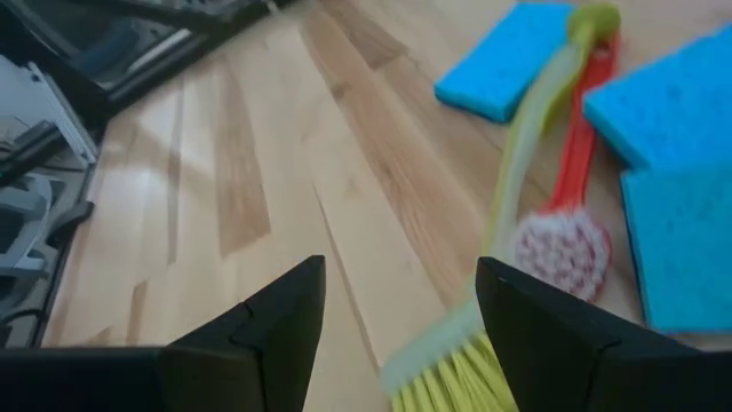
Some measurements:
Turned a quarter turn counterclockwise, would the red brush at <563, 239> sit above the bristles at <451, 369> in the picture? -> yes
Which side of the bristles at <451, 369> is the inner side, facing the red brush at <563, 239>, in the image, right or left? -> right
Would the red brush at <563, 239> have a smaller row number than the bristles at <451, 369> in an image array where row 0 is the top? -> yes
